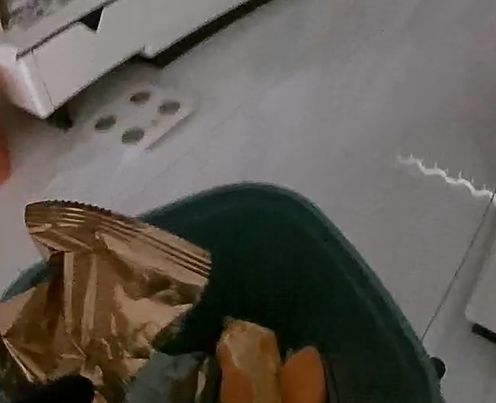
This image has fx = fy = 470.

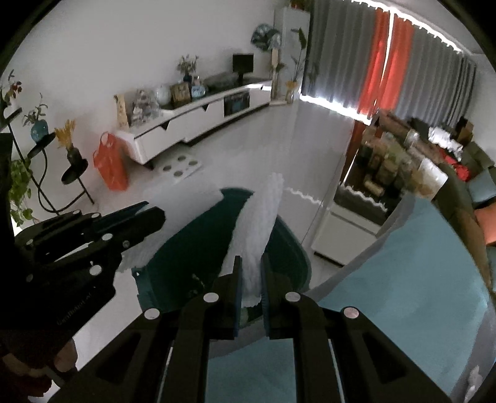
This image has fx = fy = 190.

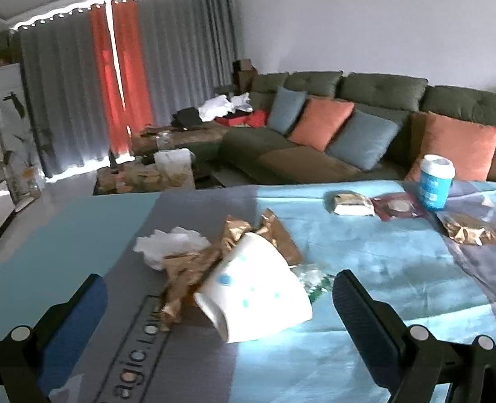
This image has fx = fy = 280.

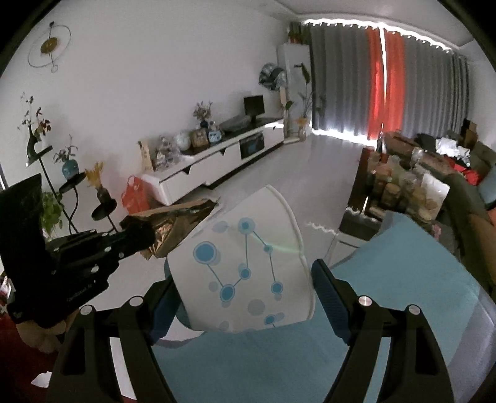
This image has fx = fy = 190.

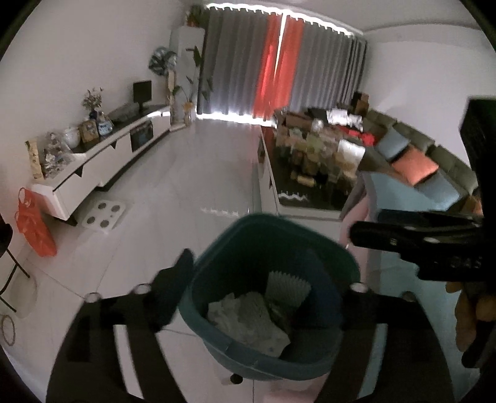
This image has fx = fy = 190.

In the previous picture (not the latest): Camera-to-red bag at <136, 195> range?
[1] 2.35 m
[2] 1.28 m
[2]

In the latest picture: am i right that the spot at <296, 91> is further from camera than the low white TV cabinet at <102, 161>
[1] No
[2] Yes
[2]

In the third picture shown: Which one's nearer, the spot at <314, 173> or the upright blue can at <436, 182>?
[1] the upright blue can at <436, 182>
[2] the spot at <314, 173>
[1]

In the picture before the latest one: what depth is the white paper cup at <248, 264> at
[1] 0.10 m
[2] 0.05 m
[1]

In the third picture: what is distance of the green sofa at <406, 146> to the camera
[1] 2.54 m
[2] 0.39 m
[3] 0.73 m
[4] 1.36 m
[4]

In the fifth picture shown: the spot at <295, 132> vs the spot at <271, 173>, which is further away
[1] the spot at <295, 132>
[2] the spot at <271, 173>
[1]

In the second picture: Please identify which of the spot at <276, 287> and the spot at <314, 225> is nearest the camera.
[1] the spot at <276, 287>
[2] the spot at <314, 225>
[1]

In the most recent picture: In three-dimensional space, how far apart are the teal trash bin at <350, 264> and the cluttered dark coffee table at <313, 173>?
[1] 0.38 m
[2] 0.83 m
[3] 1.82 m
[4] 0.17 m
[2]

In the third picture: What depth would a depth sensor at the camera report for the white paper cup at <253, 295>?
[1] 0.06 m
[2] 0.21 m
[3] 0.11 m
[2]

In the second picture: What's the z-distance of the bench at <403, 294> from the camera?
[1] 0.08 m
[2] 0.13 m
[2]

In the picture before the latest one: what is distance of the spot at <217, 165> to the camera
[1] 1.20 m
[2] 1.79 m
[2]

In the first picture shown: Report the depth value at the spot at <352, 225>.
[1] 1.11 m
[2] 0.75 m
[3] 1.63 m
[1]

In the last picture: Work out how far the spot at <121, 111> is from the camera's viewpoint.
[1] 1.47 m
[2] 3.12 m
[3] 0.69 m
[1]

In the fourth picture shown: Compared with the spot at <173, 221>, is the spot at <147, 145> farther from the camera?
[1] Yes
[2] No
[1]

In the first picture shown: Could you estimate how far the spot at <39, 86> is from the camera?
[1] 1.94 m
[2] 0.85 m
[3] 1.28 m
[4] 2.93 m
[3]

